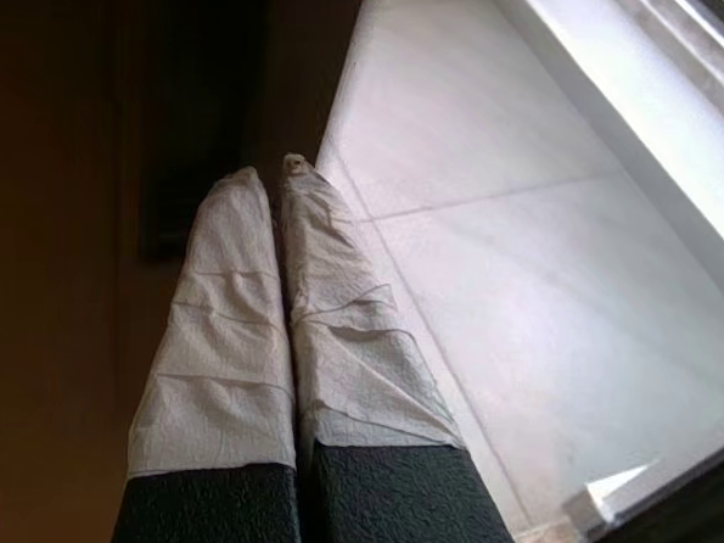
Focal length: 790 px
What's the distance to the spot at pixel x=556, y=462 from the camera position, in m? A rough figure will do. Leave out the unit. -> 1.36
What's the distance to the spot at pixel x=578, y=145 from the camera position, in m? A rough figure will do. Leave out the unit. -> 1.82
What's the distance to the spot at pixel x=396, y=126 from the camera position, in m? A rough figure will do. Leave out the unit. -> 1.71
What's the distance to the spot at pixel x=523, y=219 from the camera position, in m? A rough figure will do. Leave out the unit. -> 1.65
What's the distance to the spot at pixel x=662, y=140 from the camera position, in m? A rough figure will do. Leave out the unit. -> 1.72
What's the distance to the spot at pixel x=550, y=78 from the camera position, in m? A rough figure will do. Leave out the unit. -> 1.94
